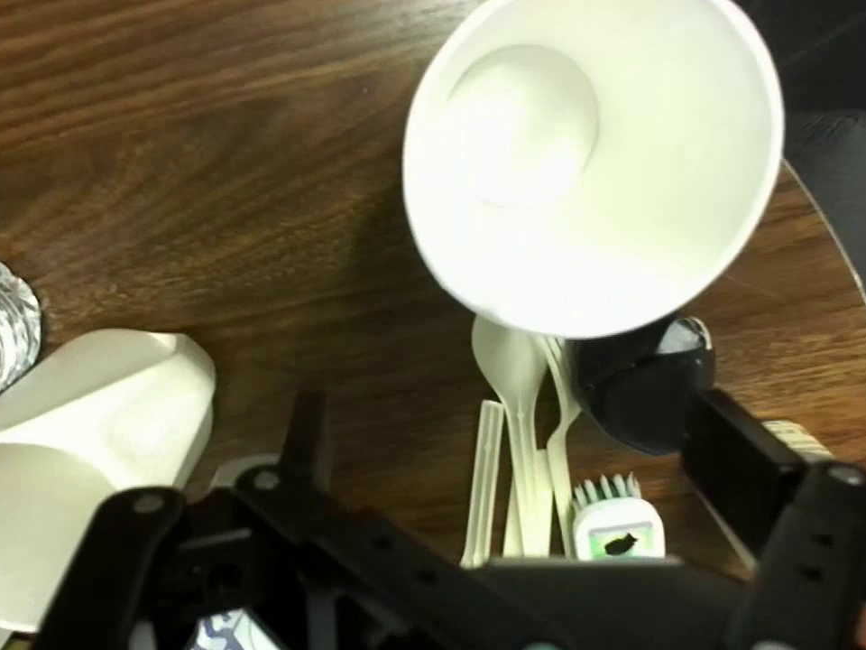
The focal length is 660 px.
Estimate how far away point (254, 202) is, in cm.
27.6
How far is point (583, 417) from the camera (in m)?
0.308
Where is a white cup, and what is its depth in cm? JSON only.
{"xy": [594, 166], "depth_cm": 25.6}
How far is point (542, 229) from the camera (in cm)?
24.4
